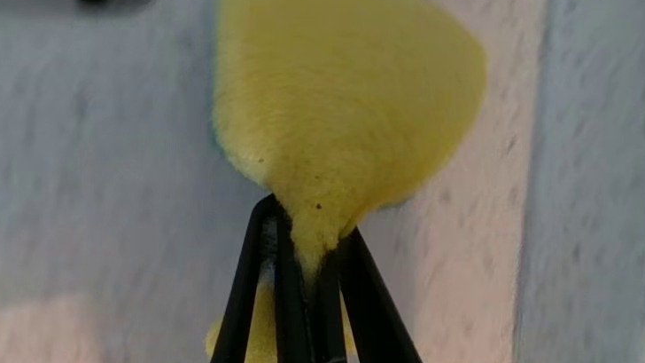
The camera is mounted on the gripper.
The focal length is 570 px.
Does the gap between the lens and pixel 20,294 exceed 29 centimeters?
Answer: no
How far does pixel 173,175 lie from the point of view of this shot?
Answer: about 0.134 meters
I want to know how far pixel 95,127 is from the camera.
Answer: about 0.127 meters
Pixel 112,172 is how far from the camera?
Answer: about 0.129 meters
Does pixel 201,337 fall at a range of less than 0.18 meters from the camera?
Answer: yes
